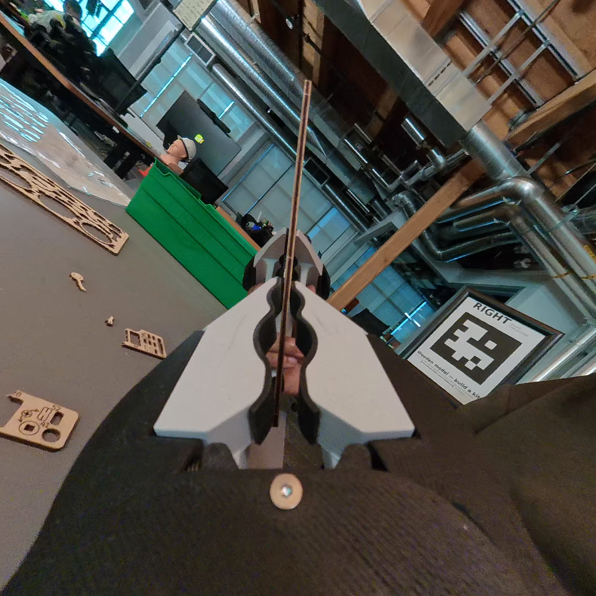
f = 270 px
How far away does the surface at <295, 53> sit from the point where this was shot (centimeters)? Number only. 453.7
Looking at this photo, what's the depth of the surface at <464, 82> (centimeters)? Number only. 225.9
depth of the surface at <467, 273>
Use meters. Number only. 4.096
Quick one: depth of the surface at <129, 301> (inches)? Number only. 10.2
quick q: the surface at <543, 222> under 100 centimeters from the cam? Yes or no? no
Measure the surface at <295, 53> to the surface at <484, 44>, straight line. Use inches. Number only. 124.9
